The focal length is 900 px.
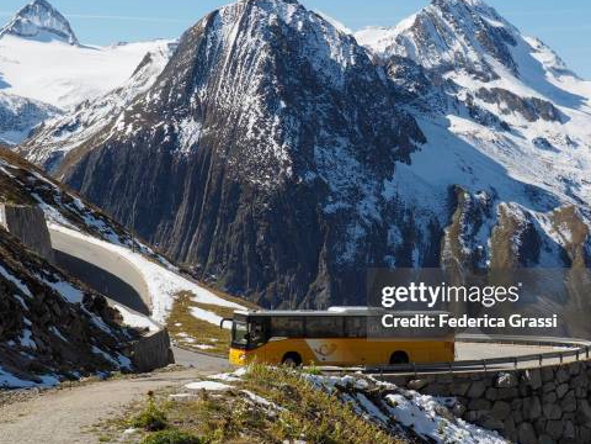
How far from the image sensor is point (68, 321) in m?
40.9

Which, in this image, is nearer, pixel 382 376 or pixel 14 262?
pixel 382 376

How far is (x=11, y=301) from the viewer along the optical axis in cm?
3706

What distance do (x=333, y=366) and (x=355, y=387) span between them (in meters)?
13.1

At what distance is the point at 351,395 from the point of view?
28.6 m

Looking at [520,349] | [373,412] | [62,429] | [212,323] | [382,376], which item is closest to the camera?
[62,429]

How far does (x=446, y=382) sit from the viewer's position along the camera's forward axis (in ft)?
119

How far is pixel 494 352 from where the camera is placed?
51742 millimetres

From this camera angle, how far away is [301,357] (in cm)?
4334

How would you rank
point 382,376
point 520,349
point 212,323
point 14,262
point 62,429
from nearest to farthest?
point 62,429 → point 382,376 → point 14,262 → point 520,349 → point 212,323

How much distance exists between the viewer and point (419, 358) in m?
41.8

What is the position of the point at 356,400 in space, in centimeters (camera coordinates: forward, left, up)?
(2849, -193, -563)

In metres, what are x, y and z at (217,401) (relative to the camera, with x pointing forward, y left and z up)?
(22.87, 1.99, -4.55)

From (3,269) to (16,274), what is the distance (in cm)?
81

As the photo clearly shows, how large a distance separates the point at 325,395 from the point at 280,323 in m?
16.7

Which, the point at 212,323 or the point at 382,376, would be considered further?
the point at 212,323

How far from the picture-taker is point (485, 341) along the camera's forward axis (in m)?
58.2

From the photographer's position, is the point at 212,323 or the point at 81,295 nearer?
the point at 81,295

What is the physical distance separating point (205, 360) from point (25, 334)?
23107mm

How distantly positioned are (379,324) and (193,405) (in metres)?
21.6

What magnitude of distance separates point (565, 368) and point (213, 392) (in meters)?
22.8

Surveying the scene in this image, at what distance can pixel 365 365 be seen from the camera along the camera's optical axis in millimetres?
42078

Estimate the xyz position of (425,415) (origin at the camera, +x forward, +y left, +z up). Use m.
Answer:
(30.68, -4.43, -6.57)
